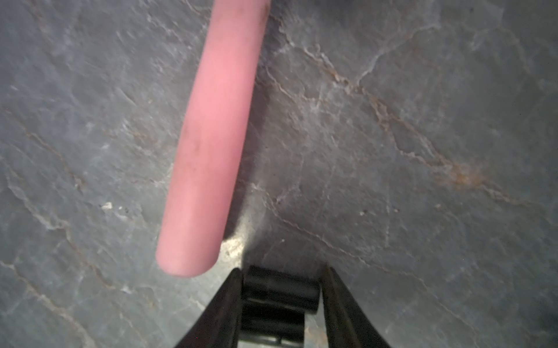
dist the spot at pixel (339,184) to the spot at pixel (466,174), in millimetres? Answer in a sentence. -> The estimated distance from the spot at pixel (466,174) to the spot at pixel (339,184) is 53 millimeters.
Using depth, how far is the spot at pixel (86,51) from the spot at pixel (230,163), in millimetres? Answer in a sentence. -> The estimated distance from the spot at pixel (230,163) to the spot at pixel (86,51) is 89 millimeters.
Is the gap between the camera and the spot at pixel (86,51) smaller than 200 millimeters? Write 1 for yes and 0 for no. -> 1
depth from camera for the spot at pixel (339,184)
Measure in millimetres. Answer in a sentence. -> The spot at pixel (339,184) is at a depth of 88 millimeters.
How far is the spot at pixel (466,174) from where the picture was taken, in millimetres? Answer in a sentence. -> The camera is separated from the spot at pixel (466,174) by 83 millimeters.
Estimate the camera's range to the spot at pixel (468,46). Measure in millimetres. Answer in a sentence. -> Seen from the camera, the spot at pixel (468,46) lies at a depth of 78 millimeters.
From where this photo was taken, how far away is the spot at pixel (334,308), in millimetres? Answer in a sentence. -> Measured from the camera, the spot at pixel (334,308) is 78 millimeters away.
